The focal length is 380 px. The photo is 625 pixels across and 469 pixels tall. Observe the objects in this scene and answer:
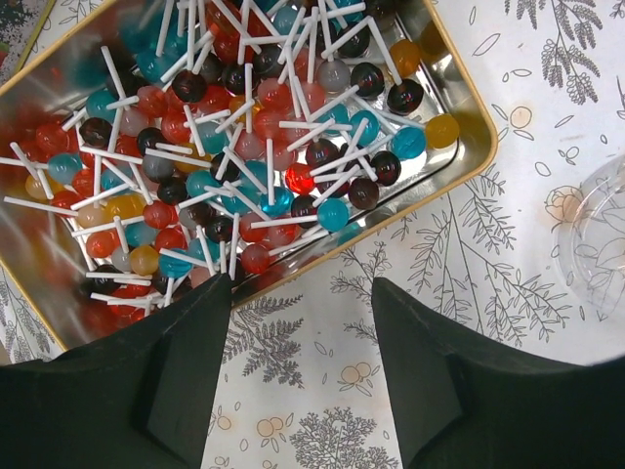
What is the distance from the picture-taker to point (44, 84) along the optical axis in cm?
15.1

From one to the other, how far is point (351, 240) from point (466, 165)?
6.1cm

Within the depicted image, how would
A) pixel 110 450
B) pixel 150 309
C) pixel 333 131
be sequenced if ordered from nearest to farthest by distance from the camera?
1. pixel 110 450
2. pixel 333 131
3. pixel 150 309

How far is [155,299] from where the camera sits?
18.6 cm

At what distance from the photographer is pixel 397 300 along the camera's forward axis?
113 mm

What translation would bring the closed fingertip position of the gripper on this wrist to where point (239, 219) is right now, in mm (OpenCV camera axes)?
(-28, -26, 24)

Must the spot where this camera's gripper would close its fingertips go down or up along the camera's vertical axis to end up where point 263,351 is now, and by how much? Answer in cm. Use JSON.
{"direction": "down", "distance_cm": 4.3}

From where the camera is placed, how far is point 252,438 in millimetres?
217

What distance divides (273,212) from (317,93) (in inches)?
2.13

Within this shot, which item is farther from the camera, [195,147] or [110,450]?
[195,147]

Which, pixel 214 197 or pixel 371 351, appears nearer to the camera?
pixel 214 197

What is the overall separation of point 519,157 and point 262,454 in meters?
0.21

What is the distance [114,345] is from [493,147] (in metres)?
0.14

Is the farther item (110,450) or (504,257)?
(504,257)

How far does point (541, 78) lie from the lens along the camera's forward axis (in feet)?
0.54

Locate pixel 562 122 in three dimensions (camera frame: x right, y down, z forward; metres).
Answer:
(0.114, -0.051, 0.167)

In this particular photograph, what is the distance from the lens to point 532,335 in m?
0.19

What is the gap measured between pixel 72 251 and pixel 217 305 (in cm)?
11.1

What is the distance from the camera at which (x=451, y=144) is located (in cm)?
16.5

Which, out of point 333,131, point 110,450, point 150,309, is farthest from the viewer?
point 150,309

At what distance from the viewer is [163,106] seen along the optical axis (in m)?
0.17

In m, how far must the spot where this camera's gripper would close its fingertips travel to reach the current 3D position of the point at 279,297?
0.05

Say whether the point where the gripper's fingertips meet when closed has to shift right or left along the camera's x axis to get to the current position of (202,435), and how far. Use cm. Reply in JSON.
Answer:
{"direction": "left", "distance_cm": 2.8}

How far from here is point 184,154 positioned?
0.17 m

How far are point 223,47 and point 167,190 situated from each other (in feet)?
0.21

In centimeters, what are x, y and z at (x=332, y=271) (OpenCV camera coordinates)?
(1.4, 1.7, 19.2)

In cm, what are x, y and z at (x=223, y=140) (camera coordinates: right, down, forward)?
(-3.5, -4.2, 16.5)
